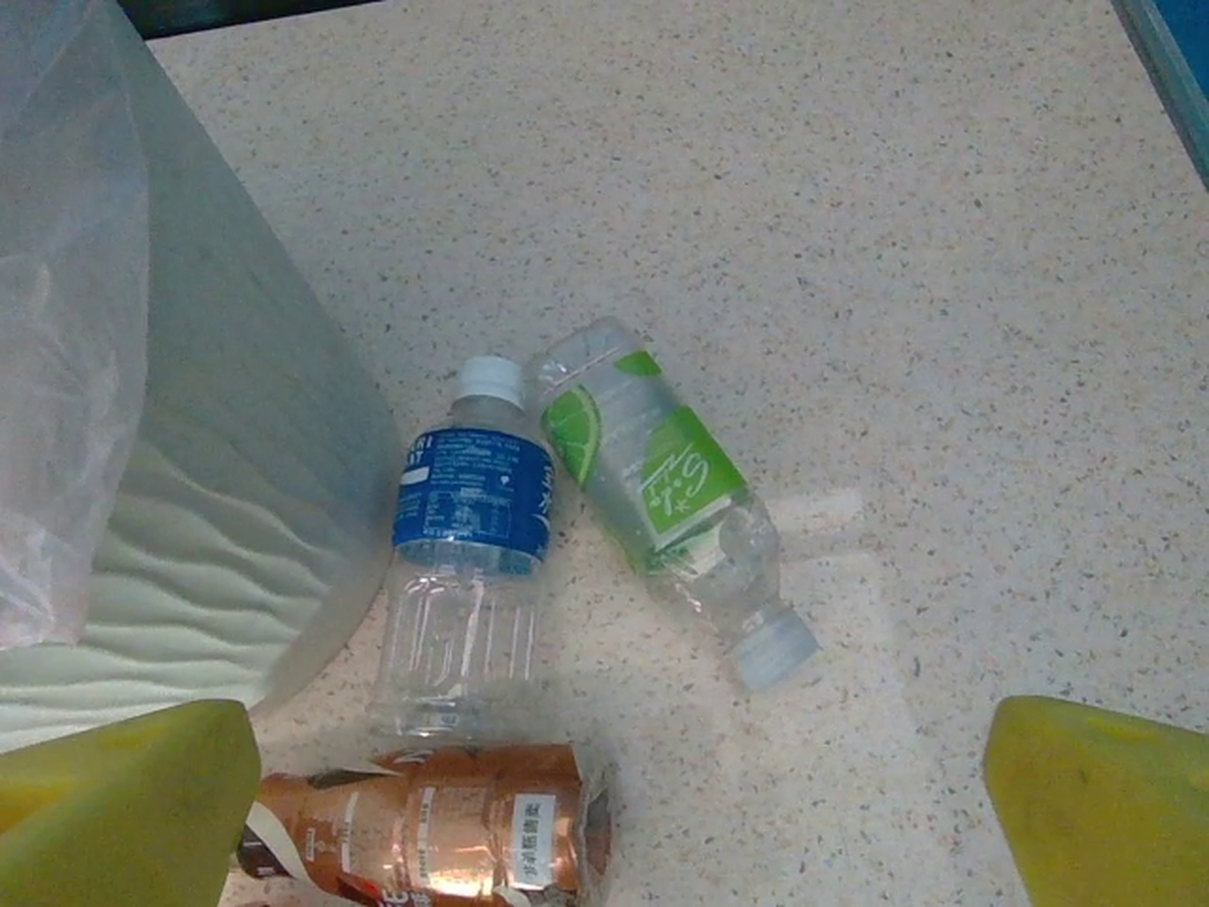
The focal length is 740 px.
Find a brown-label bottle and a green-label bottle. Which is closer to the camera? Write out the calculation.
Brown-label bottle: pixel (444, 822), depth ≈ 24.7 cm
Green-label bottle: pixel (662, 473), depth ≈ 28.4 cm
Compare the depths: 24.7 < 28.4
Closer: brown-label bottle
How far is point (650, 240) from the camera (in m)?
0.392
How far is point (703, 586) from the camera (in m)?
0.275
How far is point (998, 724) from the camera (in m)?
0.091
